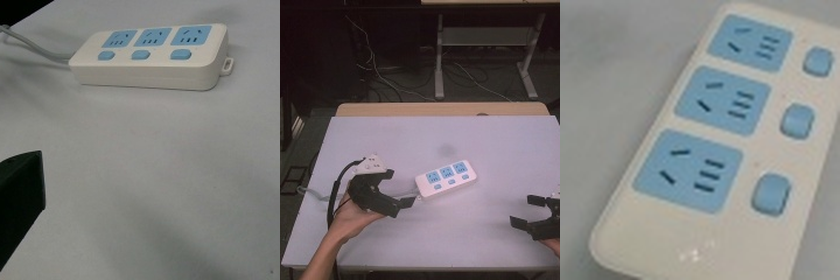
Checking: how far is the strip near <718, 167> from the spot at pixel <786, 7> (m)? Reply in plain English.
The vector from the strip near <718, 167> to the spot at pixel <786, 7> has a length of 0.162 m.
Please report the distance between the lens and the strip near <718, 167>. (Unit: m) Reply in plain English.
The camera sees the strip near <718, 167> at a depth of 0.245 m.
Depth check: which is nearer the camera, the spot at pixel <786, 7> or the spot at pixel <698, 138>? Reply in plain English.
Comparing how far the spot at pixel <786, 7> and the spot at pixel <698, 138> are from the camera, the nearer is the spot at pixel <698, 138>.
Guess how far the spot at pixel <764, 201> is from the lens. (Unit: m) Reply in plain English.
The spot at pixel <764, 201> sits 0.231 m from the camera.
